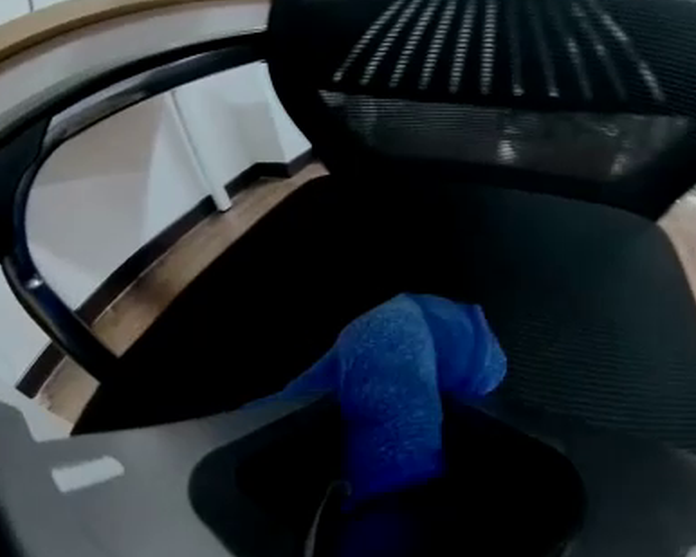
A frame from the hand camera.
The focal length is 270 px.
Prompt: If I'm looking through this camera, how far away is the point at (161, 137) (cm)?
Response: 105.3 centimeters

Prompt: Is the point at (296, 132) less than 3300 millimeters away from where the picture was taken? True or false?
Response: True

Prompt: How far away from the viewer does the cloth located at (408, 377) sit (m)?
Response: 0.086 meters

